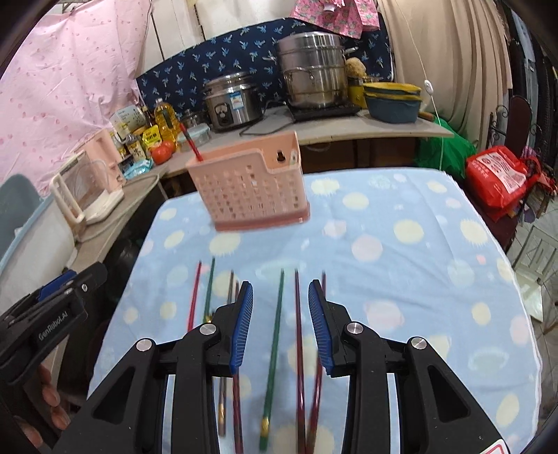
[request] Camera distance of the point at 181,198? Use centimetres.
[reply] 57.5 cm.
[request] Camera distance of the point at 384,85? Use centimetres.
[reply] 67.4 cm.
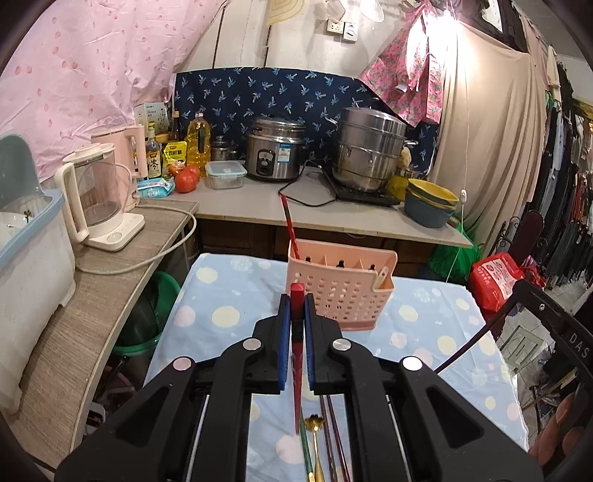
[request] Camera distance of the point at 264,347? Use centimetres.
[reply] 7.7 cm.
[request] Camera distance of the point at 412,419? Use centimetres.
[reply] 4.3 cm.
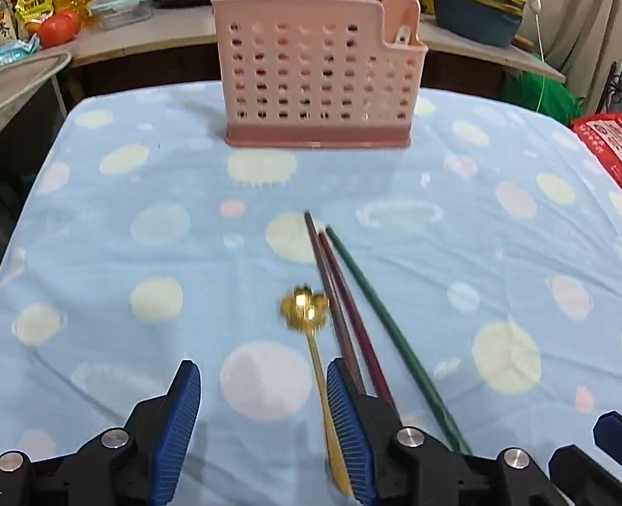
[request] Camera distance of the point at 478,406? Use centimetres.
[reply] 18.5 cm.
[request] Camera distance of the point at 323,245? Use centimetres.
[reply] 25.8 cm.
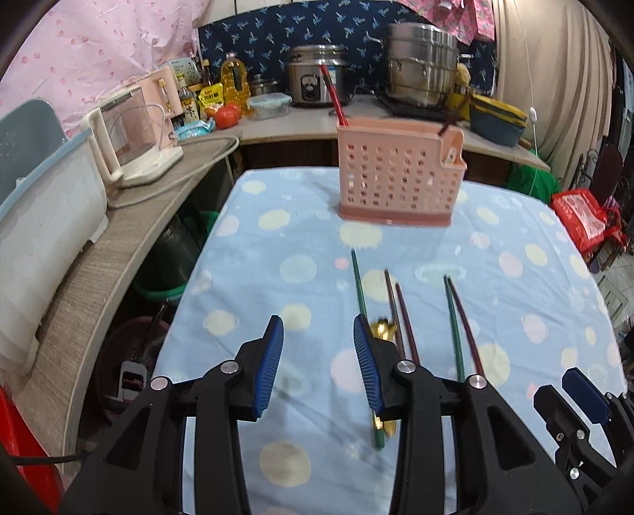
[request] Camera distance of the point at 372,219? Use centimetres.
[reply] 37.1 cm.
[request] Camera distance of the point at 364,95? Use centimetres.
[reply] 101.0 cm.
